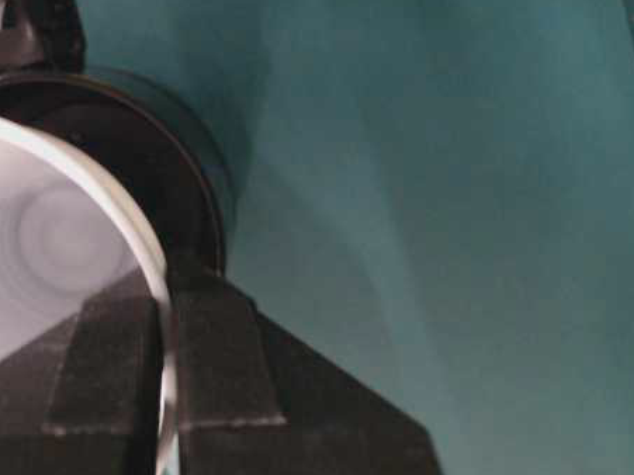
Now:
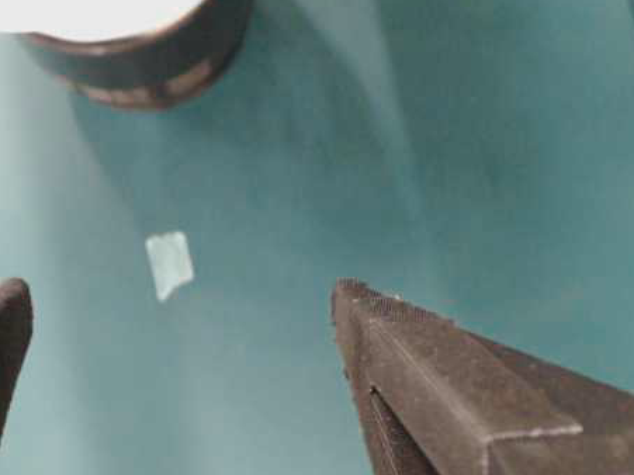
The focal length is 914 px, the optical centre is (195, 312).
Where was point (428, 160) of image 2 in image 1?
[447, 337]
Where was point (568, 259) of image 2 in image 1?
[601, 421]
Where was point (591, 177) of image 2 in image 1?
[627, 338]
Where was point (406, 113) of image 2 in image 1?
[422, 290]
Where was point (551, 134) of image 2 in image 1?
[584, 296]
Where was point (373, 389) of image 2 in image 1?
on the gripper
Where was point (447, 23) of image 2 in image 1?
[464, 186]
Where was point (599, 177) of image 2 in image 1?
out of view
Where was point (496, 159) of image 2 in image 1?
[523, 329]
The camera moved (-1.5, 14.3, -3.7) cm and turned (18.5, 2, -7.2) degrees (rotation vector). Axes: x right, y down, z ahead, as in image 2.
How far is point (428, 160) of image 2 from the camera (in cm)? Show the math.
In image 1: (447, 337)
Lens distortion: small
With the camera's turn undone = (447, 337) rotated by (-18.5, -2, 7.2) degrees = (404, 676)
Parallax in y = 676 - 160 = 516 px
Pixels from centre = 676 - 312 = 364 px
Depth = (focal length · move down - pixels from centre · move ahead) / parallax = (914 · 14.3 - 364 · (-3.7)) / 516 = (13070.2 - (-1346.8)) / 516 = 14417 / 516 = 27.9 cm
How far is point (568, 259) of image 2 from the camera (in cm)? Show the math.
In image 1: (601, 421)
Lens distortion: small
With the camera's turn undone = (601, 421) rotated by (-18.5, -2, 7.2) degrees = (566, 794)
Parallax in y = 794 - 259 = 535 px
Pixels from centre = 794 - 312 = 482 px
Depth = (focal length · move down - pixels from centre · move ahead) / parallax = (914 · 14.3 - 482 · (-3.7)) / 535 = (13070.2 - (-1783.4)) / 535 = 14853.6 / 535 = 27.8 cm
